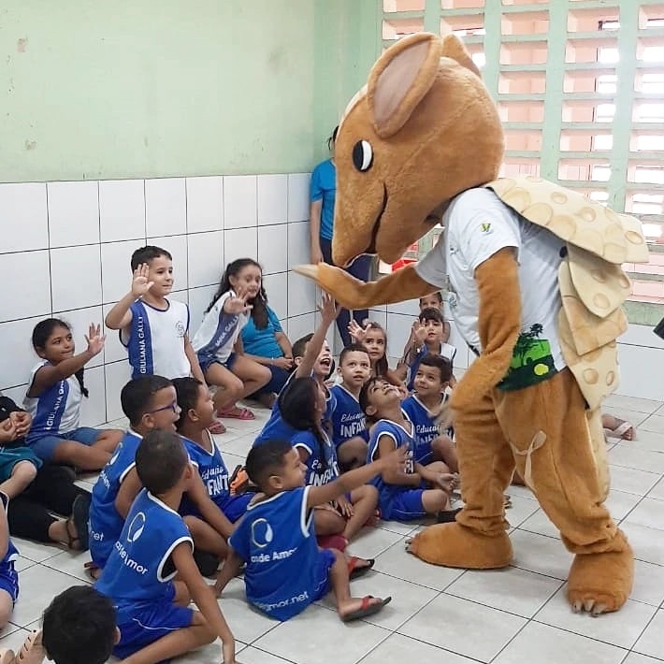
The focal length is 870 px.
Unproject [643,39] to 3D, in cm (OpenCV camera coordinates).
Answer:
(144, -135, 404)

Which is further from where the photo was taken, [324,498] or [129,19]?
[129,19]

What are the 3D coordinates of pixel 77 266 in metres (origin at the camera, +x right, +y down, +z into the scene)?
(-1.03, -0.27, 3.54)

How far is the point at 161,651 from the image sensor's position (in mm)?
1963

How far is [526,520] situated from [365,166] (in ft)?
4.43

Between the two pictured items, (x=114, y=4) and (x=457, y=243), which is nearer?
(x=457, y=243)

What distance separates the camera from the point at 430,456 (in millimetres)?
3088

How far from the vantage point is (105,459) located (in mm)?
3111

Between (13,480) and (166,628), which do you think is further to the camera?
(13,480)

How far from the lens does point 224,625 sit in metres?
1.96

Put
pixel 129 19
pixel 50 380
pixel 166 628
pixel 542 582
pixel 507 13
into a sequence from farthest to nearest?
pixel 507 13 > pixel 129 19 > pixel 50 380 > pixel 542 582 > pixel 166 628

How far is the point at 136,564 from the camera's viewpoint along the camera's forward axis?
1.96m

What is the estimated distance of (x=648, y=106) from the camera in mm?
4137

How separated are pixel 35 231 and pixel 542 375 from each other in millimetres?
2108

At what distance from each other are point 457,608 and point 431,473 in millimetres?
679

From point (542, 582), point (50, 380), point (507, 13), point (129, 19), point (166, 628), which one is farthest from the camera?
point (507, 13)

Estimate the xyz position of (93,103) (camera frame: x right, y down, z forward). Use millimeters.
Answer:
(-966, -928, 3547)

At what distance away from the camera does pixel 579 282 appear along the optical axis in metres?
2.17

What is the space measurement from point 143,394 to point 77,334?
1.34 meters

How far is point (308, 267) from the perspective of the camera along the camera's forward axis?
8.68 feet

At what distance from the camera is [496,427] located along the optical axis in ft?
7.86

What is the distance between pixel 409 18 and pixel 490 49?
52 centimetres

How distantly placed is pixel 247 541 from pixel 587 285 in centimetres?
107
